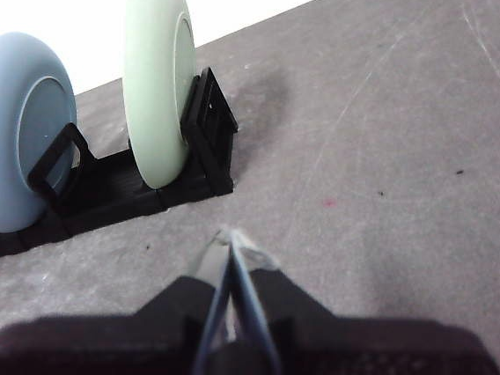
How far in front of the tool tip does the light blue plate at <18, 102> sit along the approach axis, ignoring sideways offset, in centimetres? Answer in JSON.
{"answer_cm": 22.1}
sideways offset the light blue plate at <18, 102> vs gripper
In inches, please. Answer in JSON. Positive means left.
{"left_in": 7.1}
